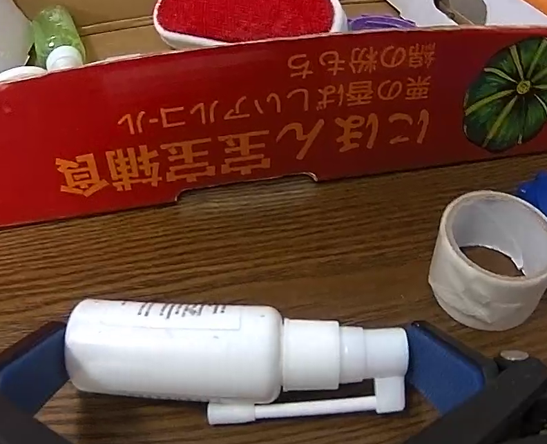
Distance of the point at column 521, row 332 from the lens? 6.4in.
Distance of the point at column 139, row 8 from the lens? 14.2in.
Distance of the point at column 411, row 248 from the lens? 7.7in.
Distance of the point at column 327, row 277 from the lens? 7.3in.
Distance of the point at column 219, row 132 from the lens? 7.6in.
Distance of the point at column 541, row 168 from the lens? 9.0in.
